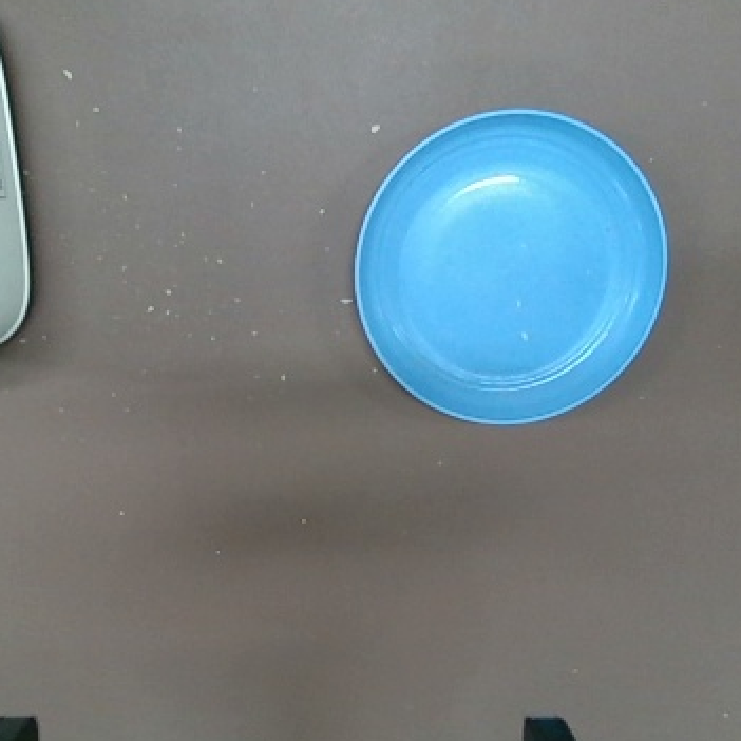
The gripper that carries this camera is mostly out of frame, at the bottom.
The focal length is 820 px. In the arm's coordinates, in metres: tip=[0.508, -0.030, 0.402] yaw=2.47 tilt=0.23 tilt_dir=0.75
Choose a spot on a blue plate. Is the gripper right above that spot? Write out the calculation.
Blue plate: at (514, 237)
Going straight down, the gripper lands at: (340, 330)
Offset right in the image ≈ 0.113 m
Offset up in the image ≈ 0.060 m
Image right, in the arm's axes = (cos(yaw), sin(yaw)) = (cos(2.47), sin(2.47)) = (-0.783, 0.622)
Image up, in the arm's axes = (-sin(yaw), cos(yaw)) = (-0.622, -0.783)
Move = offset right * image right + offset up * image up = 0.113 * (-0.783, 0.622) + 0.060 * (-0.622, -0.783) = (-0.126, 0.023) m
Target = tip + move = (0.508, -0.030) + (-0.126, 0.023) = (0.382, -0.007) m
Length of the move = sqrt((-0.126)^2 + 0.023^2) = 0.128 m
Lined up (within 0.02 m)? 0.128 >= 0.02, so no
